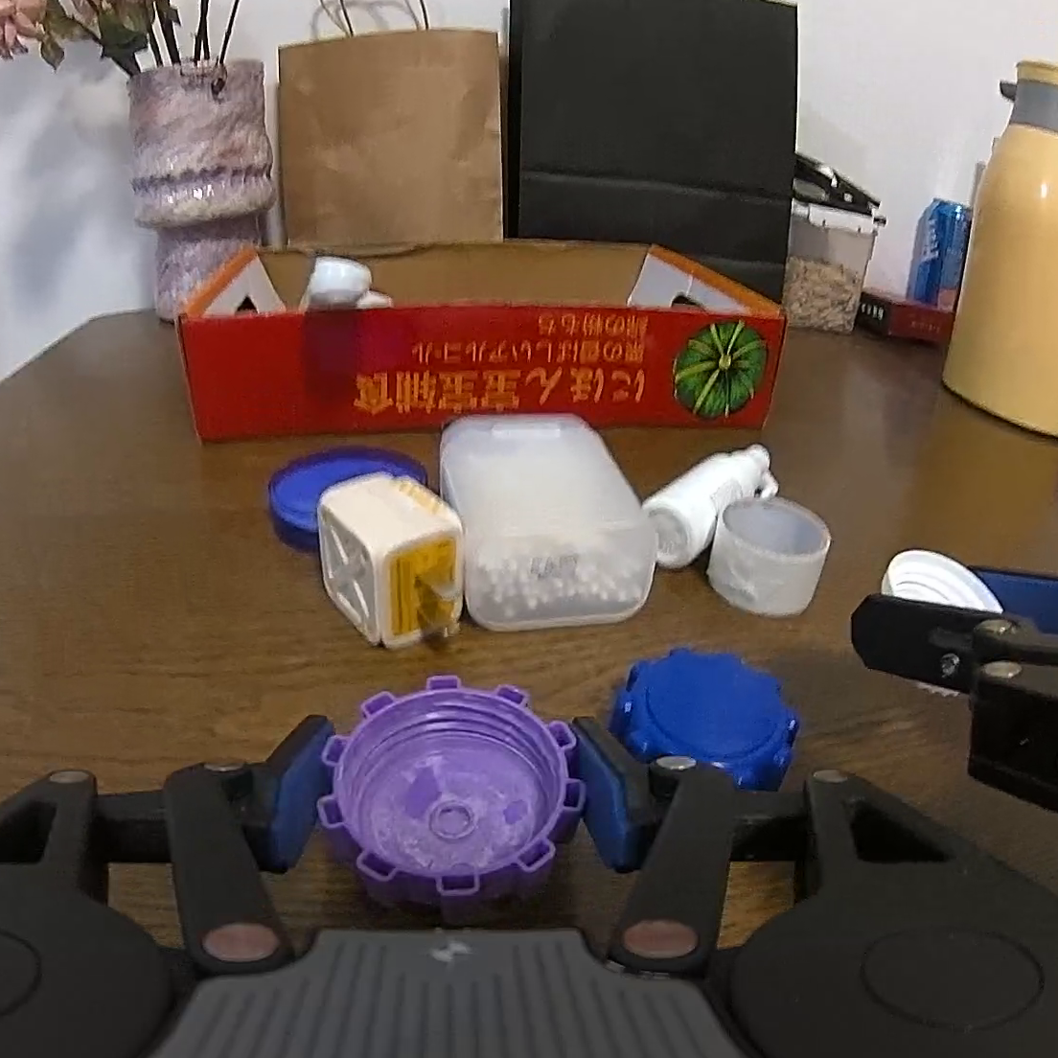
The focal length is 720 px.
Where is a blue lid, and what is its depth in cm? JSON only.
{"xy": [704, 706], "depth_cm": 18.6}
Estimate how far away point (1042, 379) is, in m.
0.422
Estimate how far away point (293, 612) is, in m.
0.250
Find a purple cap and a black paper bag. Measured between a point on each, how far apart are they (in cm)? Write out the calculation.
Purple cap: at (454, 797), depth: about 14.1 cm
Black paper bag: at (651, 97), depth: about 51.2 cm
Difference in the image plane: about 48.1 cm
Depth difference = 51.2 - 14.1 = 37.1 cm
Distance = sqrt(difference in the image plane^2 + depth difference^2) = sqrt(48.1^2 + 37.1^2) = 60.7 cm
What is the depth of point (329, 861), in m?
0.165
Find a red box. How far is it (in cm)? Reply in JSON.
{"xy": [603, 334], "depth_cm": 35.8}
